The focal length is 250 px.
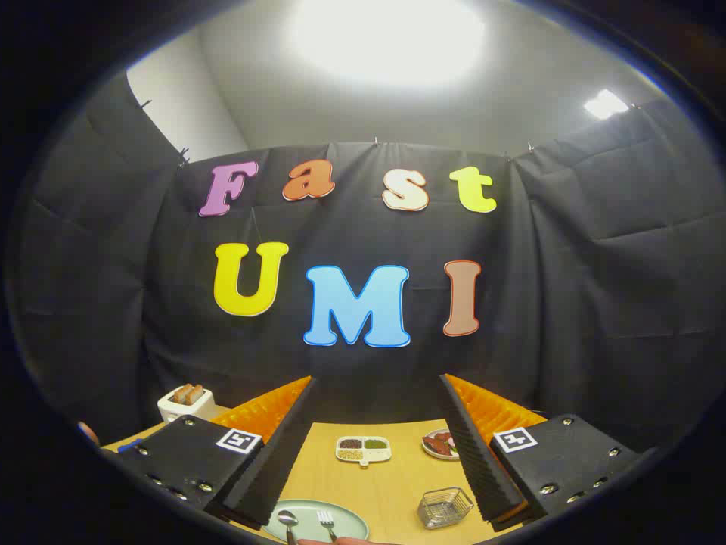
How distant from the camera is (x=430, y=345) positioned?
729 mm

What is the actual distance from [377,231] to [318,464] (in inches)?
31.98

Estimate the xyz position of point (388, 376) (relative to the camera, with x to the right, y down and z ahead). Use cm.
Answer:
(7.5, 37.4, 71.3)

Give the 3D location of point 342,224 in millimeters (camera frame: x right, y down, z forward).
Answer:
(-67, -180, 796)

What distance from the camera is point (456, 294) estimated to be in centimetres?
75.3

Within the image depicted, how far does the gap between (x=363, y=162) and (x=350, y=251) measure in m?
0.40

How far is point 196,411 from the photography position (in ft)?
1.42

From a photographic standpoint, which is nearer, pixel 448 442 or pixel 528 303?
pixel 448 442

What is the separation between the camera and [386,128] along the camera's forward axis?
1781mm

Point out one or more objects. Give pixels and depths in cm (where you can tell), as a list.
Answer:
- white toaster (184, 403)
- pale green plate (345, 523)
- empty wire cutlery holder (445, 506)
- white divided dish (363, 449): 52.3 cm
- spoon (288, 520)

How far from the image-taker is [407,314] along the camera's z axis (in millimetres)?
745

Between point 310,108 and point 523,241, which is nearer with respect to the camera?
point 523,241

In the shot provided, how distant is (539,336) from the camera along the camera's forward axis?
67.4 centimetres

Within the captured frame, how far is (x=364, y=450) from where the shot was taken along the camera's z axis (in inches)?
20.37

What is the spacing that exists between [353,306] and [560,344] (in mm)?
710

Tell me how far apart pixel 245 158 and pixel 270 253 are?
0.53m

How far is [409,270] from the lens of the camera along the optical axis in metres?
0.77

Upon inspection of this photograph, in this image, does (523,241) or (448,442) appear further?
(523,241)
